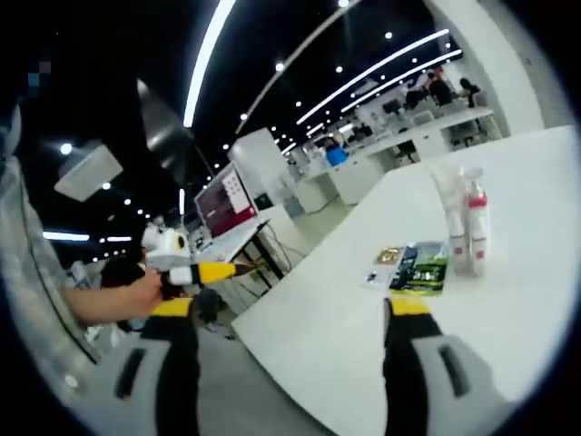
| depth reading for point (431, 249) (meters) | 0.3 |
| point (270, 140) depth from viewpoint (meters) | 4.9 |
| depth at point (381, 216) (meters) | 0.6 |
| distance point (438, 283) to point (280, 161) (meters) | 5.0 |
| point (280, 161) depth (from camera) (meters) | 4.9 |
